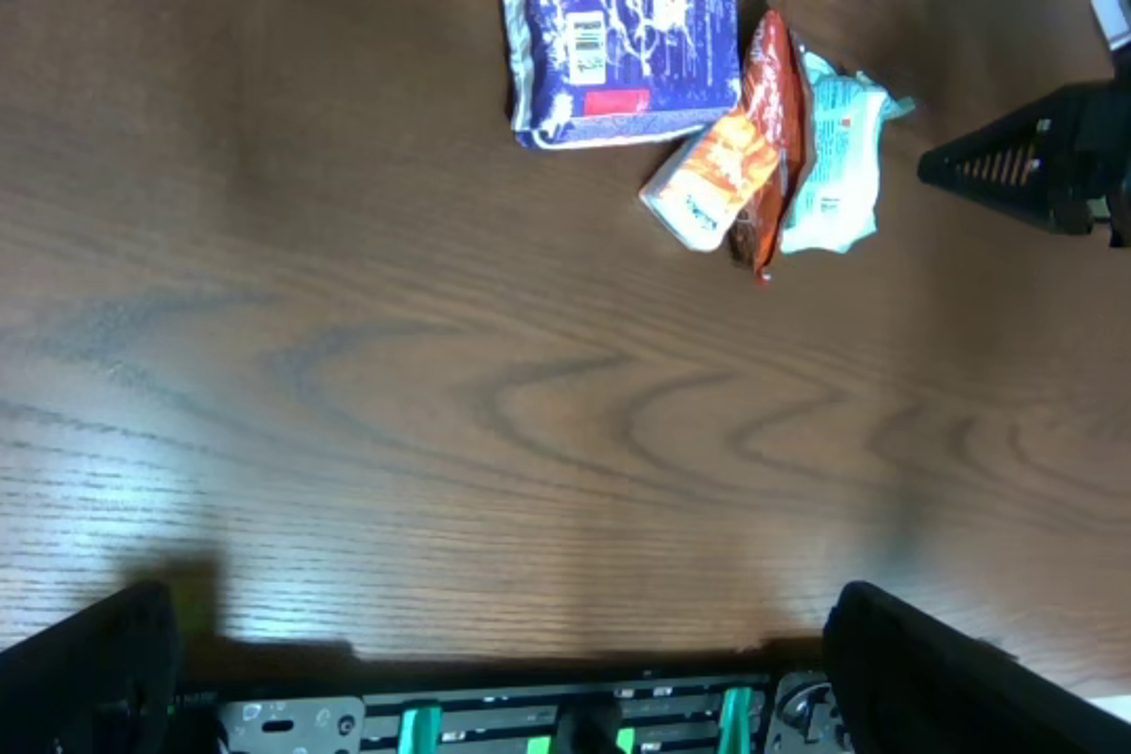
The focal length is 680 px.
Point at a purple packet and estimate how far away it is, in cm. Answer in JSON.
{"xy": [627, 65], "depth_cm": 34.7}
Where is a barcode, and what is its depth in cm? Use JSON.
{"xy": [585, 40], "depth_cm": 33.8}
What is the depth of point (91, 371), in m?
0.316
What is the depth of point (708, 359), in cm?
46.3
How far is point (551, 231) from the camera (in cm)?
40.4
